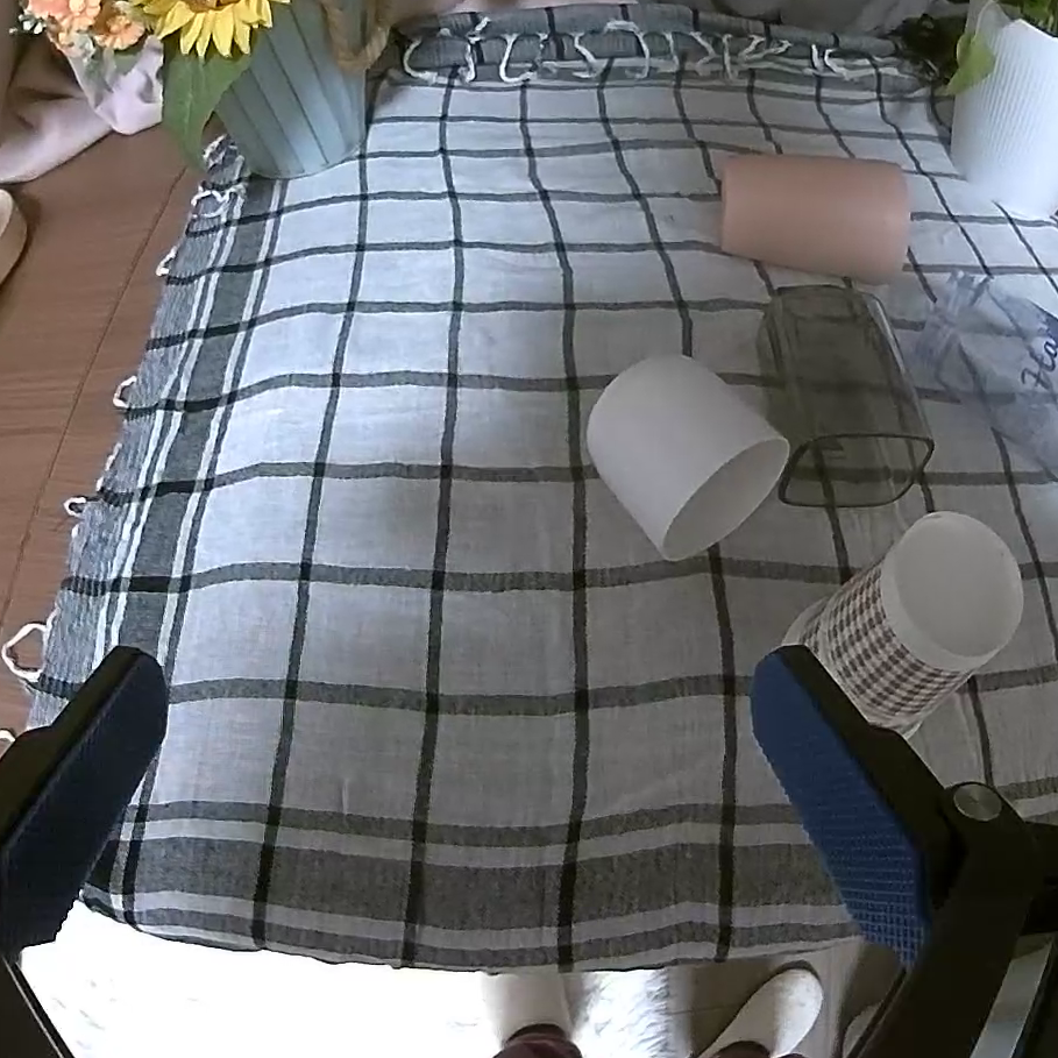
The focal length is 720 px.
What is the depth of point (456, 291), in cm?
40.0
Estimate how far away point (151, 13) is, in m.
0.294
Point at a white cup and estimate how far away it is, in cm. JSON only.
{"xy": [689, 460], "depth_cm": 25.3}
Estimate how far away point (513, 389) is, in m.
0.356
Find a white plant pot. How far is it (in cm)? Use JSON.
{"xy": [1032, 123], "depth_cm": 34.1}
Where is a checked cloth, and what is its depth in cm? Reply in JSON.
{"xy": [463, 728], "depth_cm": 26.7}
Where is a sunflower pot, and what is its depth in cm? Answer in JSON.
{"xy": [289, 113], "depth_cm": 43.9}
